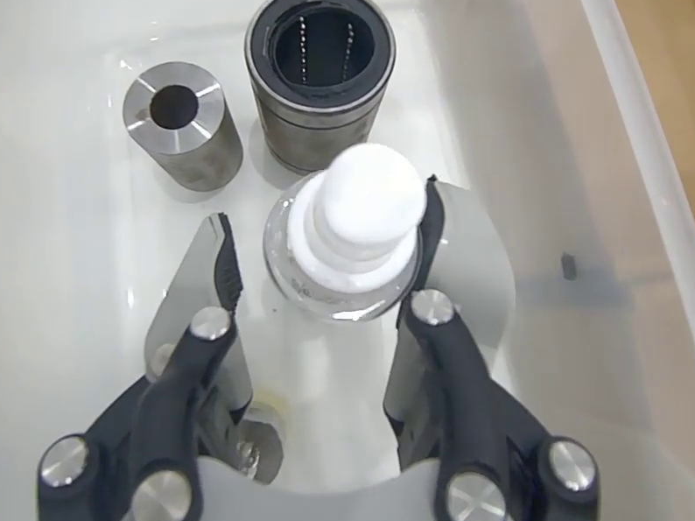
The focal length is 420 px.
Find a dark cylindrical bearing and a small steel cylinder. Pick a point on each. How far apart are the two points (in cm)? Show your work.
Dark cylindrical bearing: at (319, 48), depth ≈ 15.8 cm
Small steel cylinder: at (174, 109), depth ≈ 16.2 cm
Offset in the image plane ≈ 6.0 cm
Depth offset = 16.2 - 15.8 = 0.4 cm
Straight-line distance = √(offset in the image plane² + depth offset²) = √(6.0² + 0.4²) = 6.0 cm
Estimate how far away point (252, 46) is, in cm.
14.1
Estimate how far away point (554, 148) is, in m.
0.145
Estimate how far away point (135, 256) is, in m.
0.191
